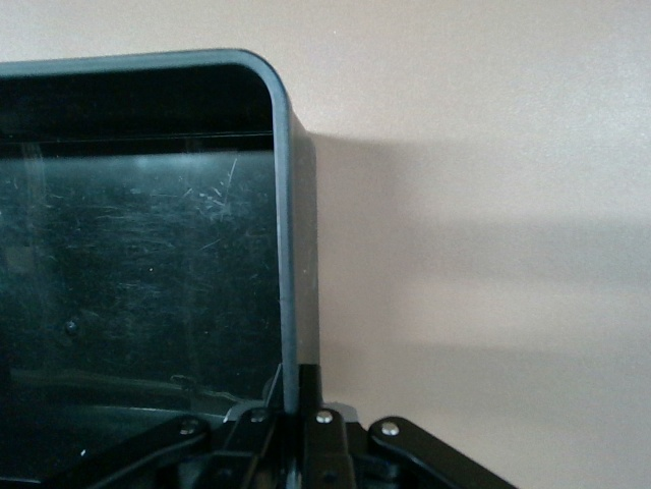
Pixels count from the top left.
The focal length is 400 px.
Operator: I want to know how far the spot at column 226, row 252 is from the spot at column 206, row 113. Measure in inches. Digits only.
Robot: 3.0
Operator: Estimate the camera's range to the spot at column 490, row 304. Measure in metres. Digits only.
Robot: 0.205
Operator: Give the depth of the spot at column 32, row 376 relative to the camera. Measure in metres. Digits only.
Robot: 0.239
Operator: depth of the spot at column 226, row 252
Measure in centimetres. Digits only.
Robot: 21.4
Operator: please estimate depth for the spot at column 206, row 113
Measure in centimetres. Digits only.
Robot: 16.3
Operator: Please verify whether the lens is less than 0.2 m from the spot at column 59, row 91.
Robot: Yes
